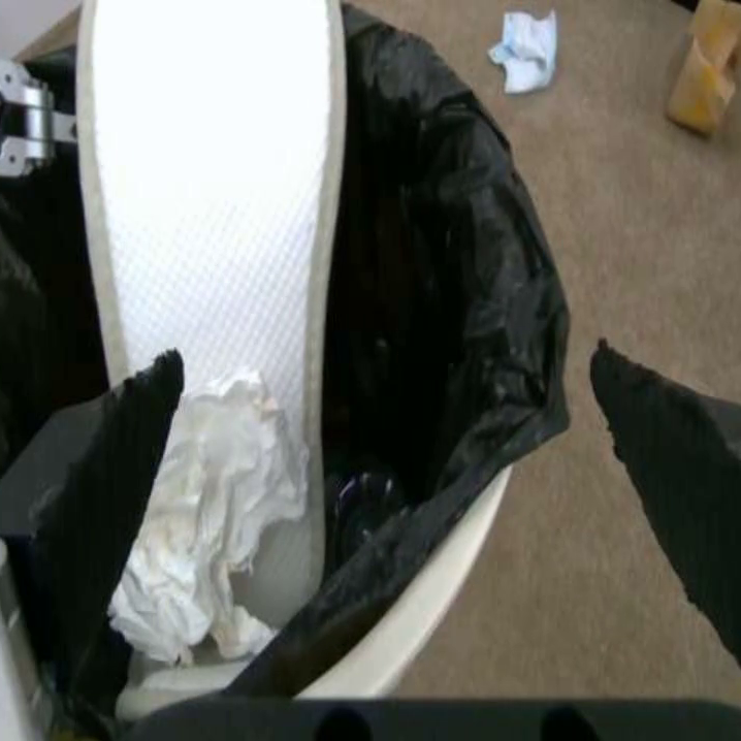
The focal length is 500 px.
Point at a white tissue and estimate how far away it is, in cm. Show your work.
Position in the image: (525, 50)
Edges: (489, 54), (555, 51)
Size in the image = sqrt((555 - 489)^2 + (54 - 51)^2) = 66 px
Real size: about 10.4 cm
Distance = focal length * real size / size in the image = 500 * 10.4 / 66 = 78.8 cm
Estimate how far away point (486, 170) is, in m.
0.18
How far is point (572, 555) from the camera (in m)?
0.54
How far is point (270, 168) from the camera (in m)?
0.21
